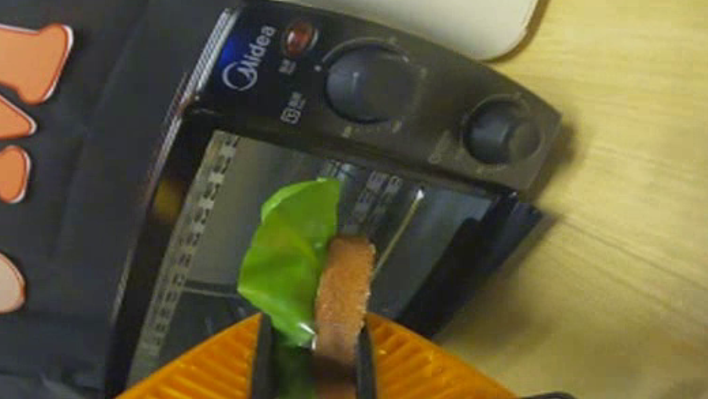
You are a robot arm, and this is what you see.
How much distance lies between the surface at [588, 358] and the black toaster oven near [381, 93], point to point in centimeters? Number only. 16.4
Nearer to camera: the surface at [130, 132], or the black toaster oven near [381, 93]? black toaster oven near [381, 93]
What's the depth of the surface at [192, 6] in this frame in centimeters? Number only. 54.9
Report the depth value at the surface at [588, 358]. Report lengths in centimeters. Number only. 16.8
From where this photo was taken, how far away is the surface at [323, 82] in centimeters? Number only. 17.4
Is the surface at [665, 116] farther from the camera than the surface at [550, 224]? no
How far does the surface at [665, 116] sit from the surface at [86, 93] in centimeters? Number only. 67.3
